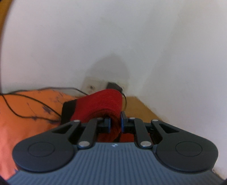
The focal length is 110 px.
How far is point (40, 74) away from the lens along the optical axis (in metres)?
0.273

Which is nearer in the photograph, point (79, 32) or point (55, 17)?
point (55, 17)

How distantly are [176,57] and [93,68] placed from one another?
48.9cm

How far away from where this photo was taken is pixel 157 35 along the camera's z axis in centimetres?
48.8

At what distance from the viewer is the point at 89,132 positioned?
74mm

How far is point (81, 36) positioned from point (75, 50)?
0.050m

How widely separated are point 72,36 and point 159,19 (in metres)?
0.434

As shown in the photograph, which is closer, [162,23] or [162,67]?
[162,23]

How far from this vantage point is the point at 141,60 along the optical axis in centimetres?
53.9

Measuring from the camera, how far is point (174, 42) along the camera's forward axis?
1.775 feet

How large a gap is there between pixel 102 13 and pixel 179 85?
0.531 metres

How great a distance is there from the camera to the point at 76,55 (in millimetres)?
323

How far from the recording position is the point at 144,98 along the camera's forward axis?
691 mm

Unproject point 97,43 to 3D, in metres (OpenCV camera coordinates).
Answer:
(-0.063, -0.157, 0.343)

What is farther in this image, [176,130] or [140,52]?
[140,52]

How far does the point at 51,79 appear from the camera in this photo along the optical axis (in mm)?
309

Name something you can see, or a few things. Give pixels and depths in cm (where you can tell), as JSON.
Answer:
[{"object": "black plug", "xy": [113, 86], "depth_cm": 46.1}, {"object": "sheet", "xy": [21, 128]}, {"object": "wall socket", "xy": [92, 85], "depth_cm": 43.6}, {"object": "black cuff", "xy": [68, 111]}, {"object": "wooden ledge", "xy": [139, 108], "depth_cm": 59.4}]

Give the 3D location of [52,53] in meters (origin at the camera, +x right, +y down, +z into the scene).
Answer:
(-0.192, -0.106, 0.267)
